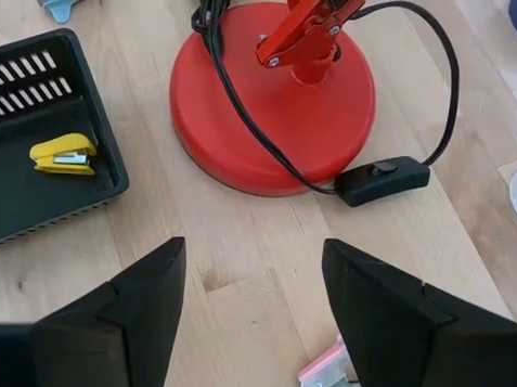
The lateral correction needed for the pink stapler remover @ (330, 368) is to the right.
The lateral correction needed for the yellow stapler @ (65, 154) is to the left.
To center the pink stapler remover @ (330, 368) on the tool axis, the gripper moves 6 cm right and 12 cm down.
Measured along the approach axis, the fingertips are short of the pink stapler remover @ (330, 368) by 7 cm.
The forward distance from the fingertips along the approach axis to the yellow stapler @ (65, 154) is 13 cm.
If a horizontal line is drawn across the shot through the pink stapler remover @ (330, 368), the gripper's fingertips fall above it.
